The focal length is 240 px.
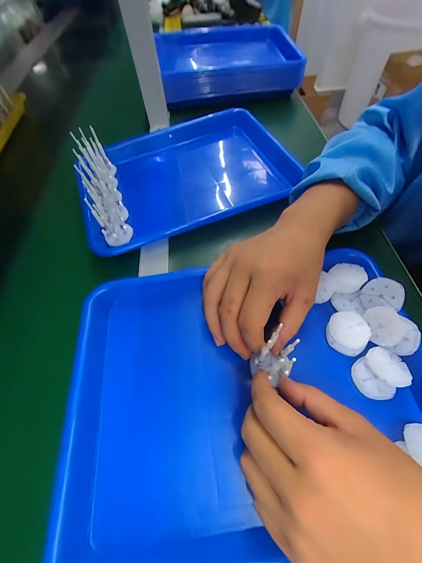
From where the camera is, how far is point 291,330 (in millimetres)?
224

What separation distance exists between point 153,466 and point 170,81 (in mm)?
616

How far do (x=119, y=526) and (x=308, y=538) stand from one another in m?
0.14

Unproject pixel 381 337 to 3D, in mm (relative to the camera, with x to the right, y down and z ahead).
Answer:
(168, 55, 232)

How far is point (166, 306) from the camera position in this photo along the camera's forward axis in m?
0.28

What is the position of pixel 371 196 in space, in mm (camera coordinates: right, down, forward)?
(177, -93, 260)

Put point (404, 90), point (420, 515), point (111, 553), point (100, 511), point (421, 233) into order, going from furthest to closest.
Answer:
point (404, 90) → point (421, 233) → point (100, 511) → point (111, 553) → point (420, 515)

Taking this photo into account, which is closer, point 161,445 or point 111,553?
point 111,553

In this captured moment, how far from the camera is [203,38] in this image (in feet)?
2.04

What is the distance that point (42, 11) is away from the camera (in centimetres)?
110.6

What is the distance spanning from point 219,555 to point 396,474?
133mm

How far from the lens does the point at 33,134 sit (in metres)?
0.58

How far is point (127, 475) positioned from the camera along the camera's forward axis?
0.21 metres

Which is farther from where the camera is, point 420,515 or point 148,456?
point 148,456

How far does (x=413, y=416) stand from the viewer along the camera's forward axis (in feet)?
0.69

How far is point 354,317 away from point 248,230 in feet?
0.61

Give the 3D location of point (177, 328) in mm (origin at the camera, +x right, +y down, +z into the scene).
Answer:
(-39, 56, 278)

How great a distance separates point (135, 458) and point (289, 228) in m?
0.27

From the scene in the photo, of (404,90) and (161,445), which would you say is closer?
(161,445)

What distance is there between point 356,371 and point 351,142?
0.855 ft

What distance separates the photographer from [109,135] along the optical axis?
140.0cm

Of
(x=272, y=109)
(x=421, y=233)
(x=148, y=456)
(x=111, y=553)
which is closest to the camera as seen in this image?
(x=111, y=553)

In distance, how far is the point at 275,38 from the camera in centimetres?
57.2
